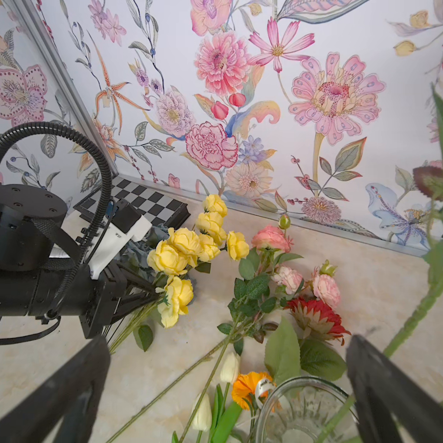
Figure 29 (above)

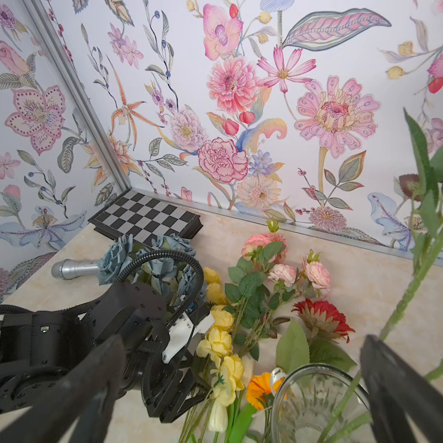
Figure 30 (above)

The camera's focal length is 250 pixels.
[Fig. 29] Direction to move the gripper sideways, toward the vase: right.
